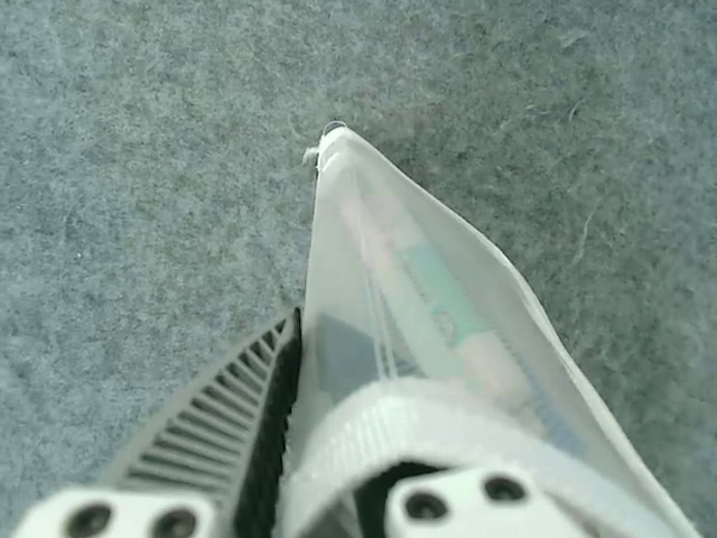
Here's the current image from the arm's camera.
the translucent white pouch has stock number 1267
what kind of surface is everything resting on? it's a fuzzy grey felt or carpet-like surface.
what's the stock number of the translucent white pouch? it's 1267
Compute the depth of the carpet at x=134, y=168 in camera coordinates. Approx. 24.9 cm.
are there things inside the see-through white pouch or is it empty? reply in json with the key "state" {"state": "has things inside"}
For this image, determine the depth of the spot at pixel x=58, y=335. Approx. 25.1 cm.
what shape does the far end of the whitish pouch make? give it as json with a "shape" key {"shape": "pointed"}
